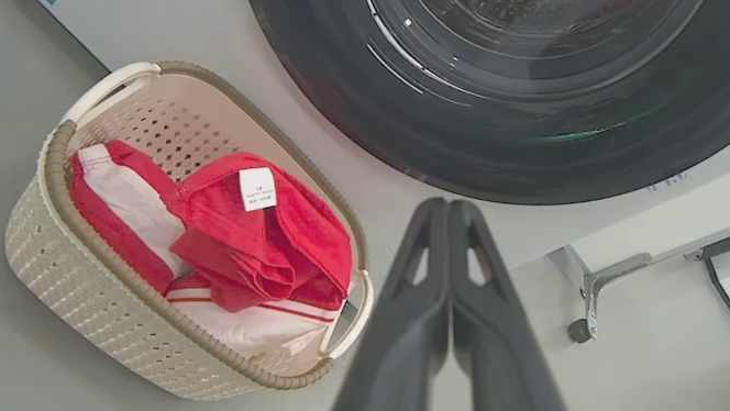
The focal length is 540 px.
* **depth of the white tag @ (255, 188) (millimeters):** 418
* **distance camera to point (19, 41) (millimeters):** 541
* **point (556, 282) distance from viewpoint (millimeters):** 1347
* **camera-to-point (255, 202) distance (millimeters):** 419
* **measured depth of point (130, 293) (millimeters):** 422
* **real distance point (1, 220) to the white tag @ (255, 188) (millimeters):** 224
